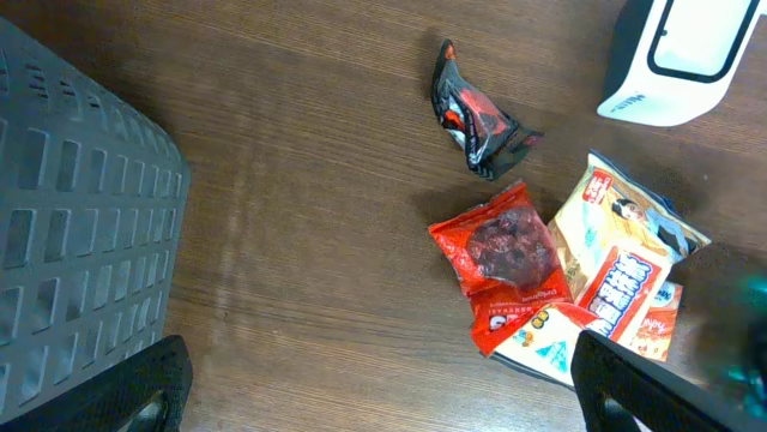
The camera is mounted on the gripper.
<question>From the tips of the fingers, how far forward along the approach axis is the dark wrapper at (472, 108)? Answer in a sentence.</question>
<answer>In the pointing direction, the distance still to close between the jaws and the dark wrapper at (472, 108) is 30 cm.</answer>
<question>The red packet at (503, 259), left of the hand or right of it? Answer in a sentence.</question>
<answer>From the hand's current position, the red packet at (503, 259) is to the right.</answer>
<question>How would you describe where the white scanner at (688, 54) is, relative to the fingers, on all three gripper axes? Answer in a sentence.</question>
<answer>Expressed in the hand's own frame, the displacement to the white scanner at (688, 54) is 26 cm right, 5 cm up and 29 cm forward.</answer>
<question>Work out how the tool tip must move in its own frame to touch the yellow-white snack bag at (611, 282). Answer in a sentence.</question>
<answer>Measured from the fingertips in the gripper's frame, the yellow-white snack bag at (611, 282) lies 20 cm right, 13 cm down and 21 cm forward.</answer>
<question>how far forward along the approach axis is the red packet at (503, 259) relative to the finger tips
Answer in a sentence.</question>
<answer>Along the tool axis, the red packet at (503, 259) sits beyond the tool tip by 24 cm.</answer>
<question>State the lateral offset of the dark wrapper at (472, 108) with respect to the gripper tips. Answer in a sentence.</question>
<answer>The sideways correction needed to align the end effector with the dark wrapper at (472, 108) is 8 cm right.</answer>
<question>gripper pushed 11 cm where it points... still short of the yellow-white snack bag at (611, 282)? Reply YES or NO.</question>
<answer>YES</answer>
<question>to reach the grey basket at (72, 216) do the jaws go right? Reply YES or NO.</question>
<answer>NO</answer>
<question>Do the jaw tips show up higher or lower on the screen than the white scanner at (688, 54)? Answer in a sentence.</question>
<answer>The jaw tips are lower in the photo.</answer>
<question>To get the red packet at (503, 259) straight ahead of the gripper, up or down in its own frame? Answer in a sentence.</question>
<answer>In the gripper frame, the vertical direction toward the red packet at (503, 259) is down.</answer>
